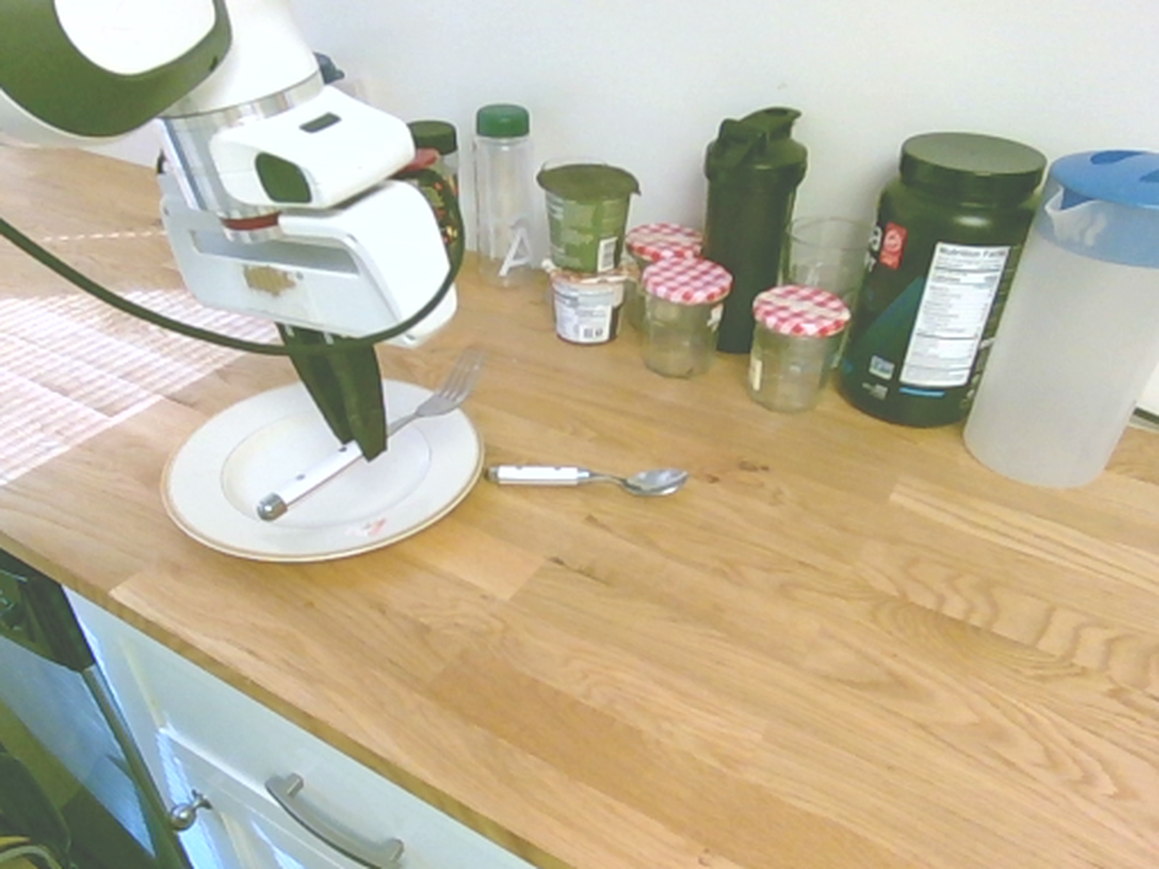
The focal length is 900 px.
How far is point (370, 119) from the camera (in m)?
0.44
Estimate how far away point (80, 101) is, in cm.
33.9
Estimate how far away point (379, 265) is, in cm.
43.3
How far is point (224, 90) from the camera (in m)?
0.41
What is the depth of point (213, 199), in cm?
44.8
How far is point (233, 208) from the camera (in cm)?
46.2
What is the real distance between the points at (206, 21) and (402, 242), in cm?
12.1
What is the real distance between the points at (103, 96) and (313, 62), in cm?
13.1
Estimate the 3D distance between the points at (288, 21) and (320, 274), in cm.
11.7
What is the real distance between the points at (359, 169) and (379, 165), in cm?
1.3
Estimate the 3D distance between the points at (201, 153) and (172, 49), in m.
0.09
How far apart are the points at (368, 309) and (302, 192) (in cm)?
6.7
